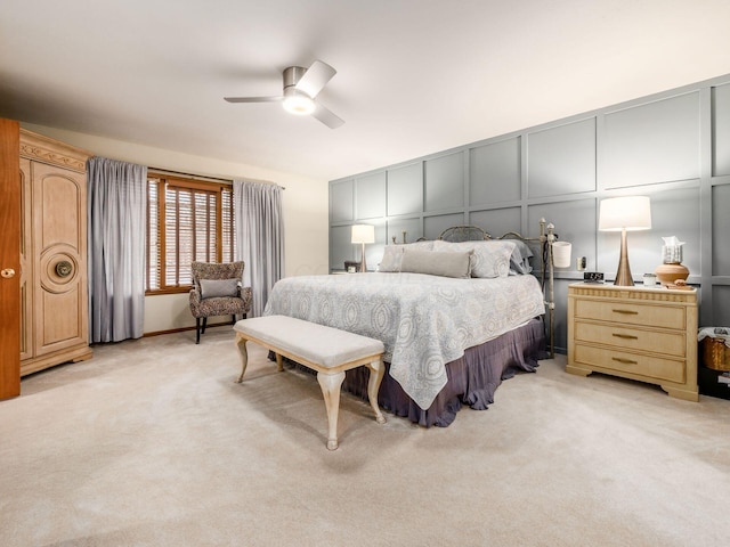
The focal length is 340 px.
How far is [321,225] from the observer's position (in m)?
6.65

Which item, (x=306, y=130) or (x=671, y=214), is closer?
(x=671, y=214)

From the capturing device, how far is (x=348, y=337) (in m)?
2.21

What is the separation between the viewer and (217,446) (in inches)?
75.8

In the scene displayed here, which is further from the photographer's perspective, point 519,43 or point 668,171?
point 668,171

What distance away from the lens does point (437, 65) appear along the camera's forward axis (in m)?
2.64

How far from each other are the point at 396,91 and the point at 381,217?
2.71 m

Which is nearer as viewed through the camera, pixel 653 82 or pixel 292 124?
pixel 653 82

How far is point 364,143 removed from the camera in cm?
447

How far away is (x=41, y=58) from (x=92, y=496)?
3.06 meters

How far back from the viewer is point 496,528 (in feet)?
4.36

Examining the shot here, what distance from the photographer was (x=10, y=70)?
8.88 ft

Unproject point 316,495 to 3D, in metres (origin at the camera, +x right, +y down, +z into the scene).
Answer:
(-0.22, 1.00, 1.52)

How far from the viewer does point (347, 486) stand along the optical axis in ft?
5.20

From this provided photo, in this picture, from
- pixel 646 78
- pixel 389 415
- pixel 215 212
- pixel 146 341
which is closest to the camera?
pixel 389 415

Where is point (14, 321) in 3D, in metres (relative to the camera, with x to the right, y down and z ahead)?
(-2.68, 0.37, 2.57)

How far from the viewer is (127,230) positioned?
439 centimetres

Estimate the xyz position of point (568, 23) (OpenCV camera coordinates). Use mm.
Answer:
(1298, -1596, 2146)

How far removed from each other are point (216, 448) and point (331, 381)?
75 centimetres

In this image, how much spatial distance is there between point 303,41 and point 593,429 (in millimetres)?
3184

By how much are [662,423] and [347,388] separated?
2.12 m

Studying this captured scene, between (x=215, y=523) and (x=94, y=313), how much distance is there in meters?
3.93

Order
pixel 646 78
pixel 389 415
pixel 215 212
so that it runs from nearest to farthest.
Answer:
pixel 389 415, pixel 646 78, pixel 215 212
